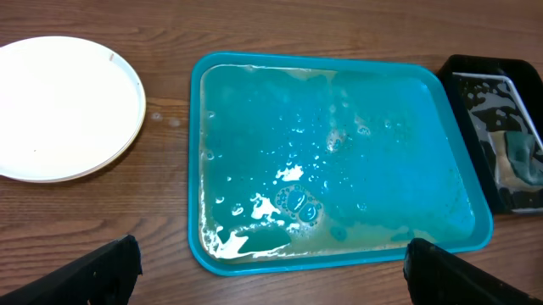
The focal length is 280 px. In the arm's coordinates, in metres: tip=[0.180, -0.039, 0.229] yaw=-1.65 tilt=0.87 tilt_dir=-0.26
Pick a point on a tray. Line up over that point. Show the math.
Tray: at (333, 176)
Spot straight below the gripper: (227, 262)
Offset right in the image ≈ 0.135 m
Offset up in the image ≈ 0.111 m
Image right, in the arm's axes = (cos(yaw), sin(yaw)) = (cos(-1.65), sin(-1.65)) = (-0.079, -0.997)
Image up, in the arm's axes = (-sin(yaw), cos(yaw)) = (0.997, -0.079)
Move = offset right × image right + offset up × image up = 0.135 × (-0.079, -0.997) + 0.111 × (0.997, -0.079) = (0.100, -0.143) m
New position = tip + move = (0.180, -0.039) + (0.100, -0.143) = (0.280, -0.182) m
Distance to move = √(0.100² + (-0.143)²) = 0.174 m
Lined up to begin with (within 0.02 m)? 0.174 ≥ 0.02, so no
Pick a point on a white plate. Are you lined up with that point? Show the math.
White plate: at (72, 94)
Spot straight below the gripper: (227, 262)
Offset right in the image ≈ -0.206 m
Offset up in the image ≈ 0.194 m
Image right, in the arm's axes = (cos(yaw), sin(yaw)) = (cos(-1.65), sin(-1.65)) = (-0.079, -0.997)
Image up, in the arm's axes = (-sin(yaw), cos(yaw)) = (0.997, -0.079)
Move = offset right × image right + offset up × image up = -0.206 × (-0.079, -0.997) + 0.194 × (0.997, -0.079) = (0.210, 0.190) m
New position = tip + move = (0.180, -0.039) + (0.210, 0.190) = (0.390, 0.151) m
Distance to move = √(0.210² + 0.190²) = 0.283 m
Lined up (within 0.02 m)? 0.283 ≥ 0.02, so no
